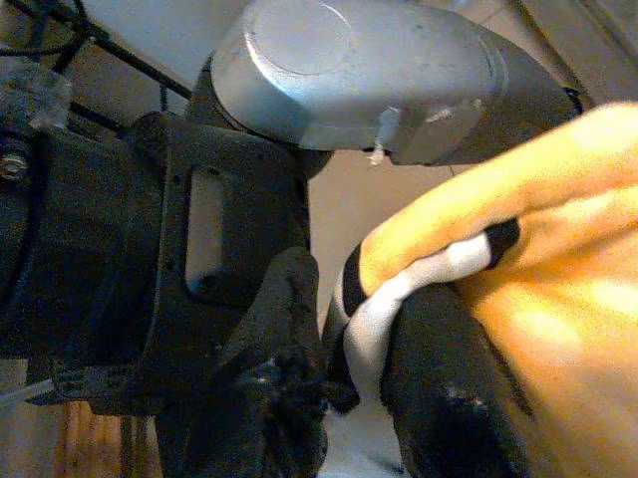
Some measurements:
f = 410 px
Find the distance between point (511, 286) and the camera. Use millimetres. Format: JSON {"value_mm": 82}
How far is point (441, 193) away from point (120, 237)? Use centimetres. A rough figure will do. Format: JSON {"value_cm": 8}
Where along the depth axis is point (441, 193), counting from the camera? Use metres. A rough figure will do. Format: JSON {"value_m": 0.08}
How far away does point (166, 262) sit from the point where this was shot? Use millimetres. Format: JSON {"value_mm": 104}
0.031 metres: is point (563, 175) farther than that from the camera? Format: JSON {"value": true}
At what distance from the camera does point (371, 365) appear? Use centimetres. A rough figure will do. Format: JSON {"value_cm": 8}
